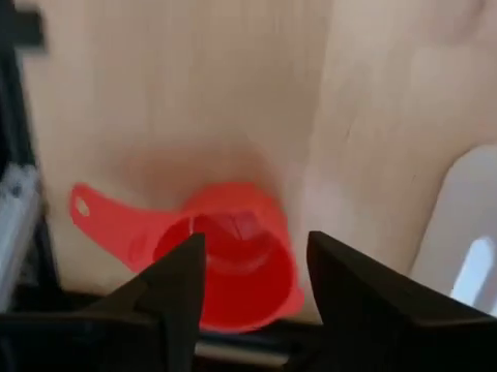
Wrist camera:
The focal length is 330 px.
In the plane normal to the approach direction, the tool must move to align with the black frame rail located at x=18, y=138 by 6.2 in to the left and 0.2 in up.
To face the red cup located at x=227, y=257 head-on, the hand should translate 0.3 in to the left and 3.0 in down.
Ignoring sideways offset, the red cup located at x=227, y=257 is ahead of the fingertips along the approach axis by 4.4 in.
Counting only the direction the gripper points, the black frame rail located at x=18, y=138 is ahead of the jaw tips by 5.3 in.
